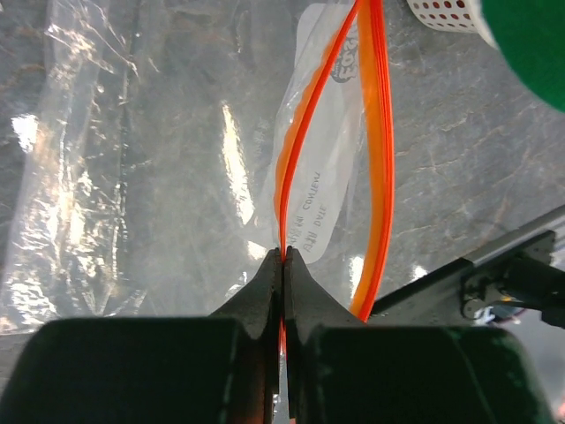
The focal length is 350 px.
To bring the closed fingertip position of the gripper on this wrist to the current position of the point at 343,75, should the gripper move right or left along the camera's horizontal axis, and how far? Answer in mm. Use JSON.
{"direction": "right", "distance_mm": 46}

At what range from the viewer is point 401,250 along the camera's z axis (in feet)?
1.30

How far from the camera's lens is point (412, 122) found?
13.61 inches

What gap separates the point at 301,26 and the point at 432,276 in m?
0.33

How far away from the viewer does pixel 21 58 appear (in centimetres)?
20.1

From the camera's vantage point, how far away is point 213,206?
0.28 metres

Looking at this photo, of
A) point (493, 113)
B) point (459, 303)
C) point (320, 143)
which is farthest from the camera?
point (459, 303)

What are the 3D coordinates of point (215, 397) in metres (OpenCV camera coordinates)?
(-0.006, 0.016, 0.030)

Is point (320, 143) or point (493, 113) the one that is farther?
point (493, 113)

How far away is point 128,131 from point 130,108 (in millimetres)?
16

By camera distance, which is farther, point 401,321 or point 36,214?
point 401,321

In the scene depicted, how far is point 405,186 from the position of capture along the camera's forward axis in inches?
14.52

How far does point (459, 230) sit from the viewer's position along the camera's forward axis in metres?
0.43

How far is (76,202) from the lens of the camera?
0.24 meters

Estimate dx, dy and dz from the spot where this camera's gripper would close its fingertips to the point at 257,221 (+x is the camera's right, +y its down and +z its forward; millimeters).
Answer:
(-25, -12, 154)

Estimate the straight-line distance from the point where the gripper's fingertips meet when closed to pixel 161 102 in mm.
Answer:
159

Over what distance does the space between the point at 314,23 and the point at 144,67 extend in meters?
0.13

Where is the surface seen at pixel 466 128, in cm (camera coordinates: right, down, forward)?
(19.9, -9.4, 38.2)

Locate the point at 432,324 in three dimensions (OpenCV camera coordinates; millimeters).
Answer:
(197, 151, 468)

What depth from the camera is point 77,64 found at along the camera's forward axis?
0.701ft

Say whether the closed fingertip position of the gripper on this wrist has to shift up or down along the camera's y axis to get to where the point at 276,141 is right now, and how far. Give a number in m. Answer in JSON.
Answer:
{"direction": "up", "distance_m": 0.078}

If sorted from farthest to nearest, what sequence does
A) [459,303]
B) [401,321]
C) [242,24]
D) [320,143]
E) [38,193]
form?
[459,303], [401,321], [320,143], [242,24], [38,193]

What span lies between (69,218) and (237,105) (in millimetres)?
145

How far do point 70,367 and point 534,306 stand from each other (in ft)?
1.85

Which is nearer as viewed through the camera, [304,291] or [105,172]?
[304,291]

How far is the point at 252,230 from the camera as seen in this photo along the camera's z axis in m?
0.30

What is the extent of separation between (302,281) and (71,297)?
0.23 m
